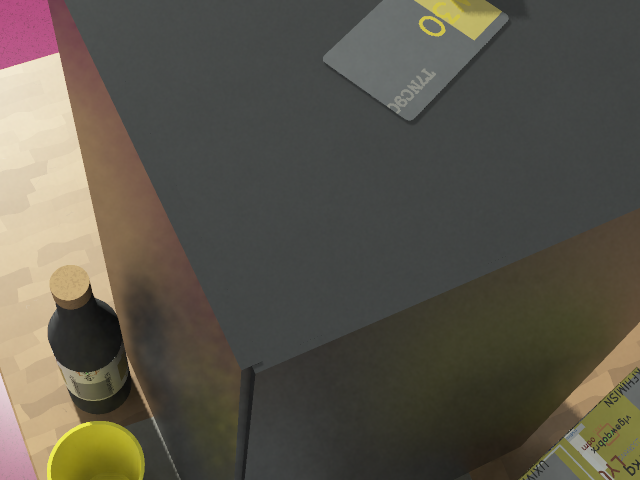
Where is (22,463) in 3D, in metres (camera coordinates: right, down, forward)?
(-0.535, 0.402, 1.798)

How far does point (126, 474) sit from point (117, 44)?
54.7 cm

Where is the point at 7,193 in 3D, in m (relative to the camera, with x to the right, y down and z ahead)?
(-0.329, -0.049, 1.052)

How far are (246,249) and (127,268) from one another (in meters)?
0.261

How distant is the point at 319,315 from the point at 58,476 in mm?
501

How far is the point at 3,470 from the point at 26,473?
0.041m

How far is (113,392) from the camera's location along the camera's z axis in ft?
3.004

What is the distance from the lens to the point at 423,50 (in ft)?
1.591

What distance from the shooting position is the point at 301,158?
17.74 inches

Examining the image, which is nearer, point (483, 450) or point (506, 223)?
point (506, 223)

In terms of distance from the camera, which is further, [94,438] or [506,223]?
[94,438]

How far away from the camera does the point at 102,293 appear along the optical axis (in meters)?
1.009

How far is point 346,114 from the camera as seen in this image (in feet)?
1.523

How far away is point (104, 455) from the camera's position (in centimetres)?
89.0

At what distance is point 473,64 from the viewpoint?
1.591ft

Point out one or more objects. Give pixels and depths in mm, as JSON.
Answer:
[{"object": "card", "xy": [413, 49], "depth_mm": 485}]

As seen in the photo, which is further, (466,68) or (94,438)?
(94,438)

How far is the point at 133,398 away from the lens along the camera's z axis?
3.155 feet
